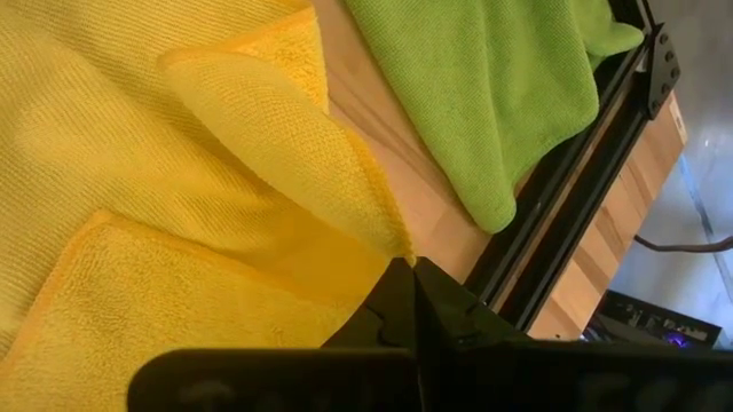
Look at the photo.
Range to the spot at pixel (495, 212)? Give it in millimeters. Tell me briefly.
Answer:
Depth: 263 mm.
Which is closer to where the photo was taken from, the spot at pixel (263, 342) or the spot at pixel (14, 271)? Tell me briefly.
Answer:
The spot at pixel (14, 271) is closer to the camera.
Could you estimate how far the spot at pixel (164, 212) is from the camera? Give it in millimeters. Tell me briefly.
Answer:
About 168 mm from the camera.
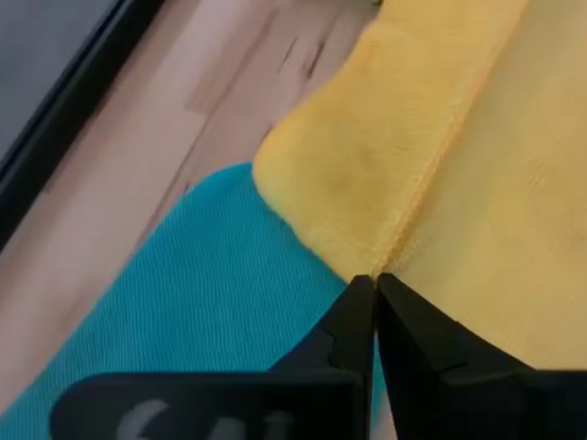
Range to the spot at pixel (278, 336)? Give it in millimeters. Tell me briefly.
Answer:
Depth: 184 mm.
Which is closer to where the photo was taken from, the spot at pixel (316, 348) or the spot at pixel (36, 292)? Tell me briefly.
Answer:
The spot at pixel (316, 348) is closer to the camera.
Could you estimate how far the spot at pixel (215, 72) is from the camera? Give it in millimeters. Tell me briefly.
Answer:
About 264 mm from the camera.
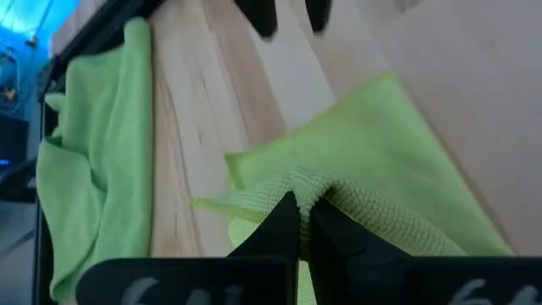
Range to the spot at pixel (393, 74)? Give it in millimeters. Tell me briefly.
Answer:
Depth: 179 mm.
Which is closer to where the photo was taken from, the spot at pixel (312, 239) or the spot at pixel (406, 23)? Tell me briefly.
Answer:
The spot at pixel (312, 239) is closer to the camera.
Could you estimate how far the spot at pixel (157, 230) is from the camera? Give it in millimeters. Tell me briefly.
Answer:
About 270 mm from the camera.
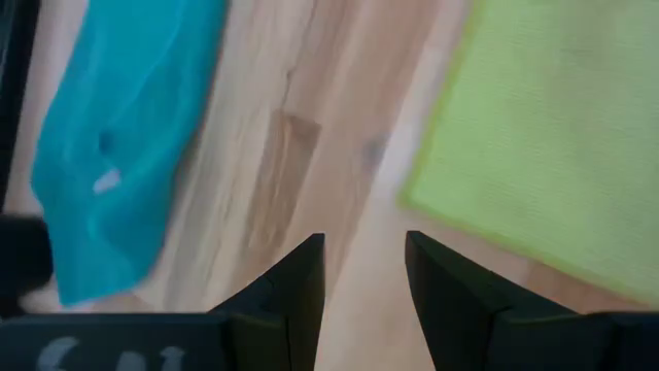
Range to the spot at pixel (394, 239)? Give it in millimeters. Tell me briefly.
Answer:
Depth: 187 mm.
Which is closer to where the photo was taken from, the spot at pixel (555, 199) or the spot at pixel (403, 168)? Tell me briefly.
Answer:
The spot at pixel (555, 199) is closer to the camera.
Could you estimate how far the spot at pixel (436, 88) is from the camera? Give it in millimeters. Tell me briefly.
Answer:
About 177 mm from the camera.
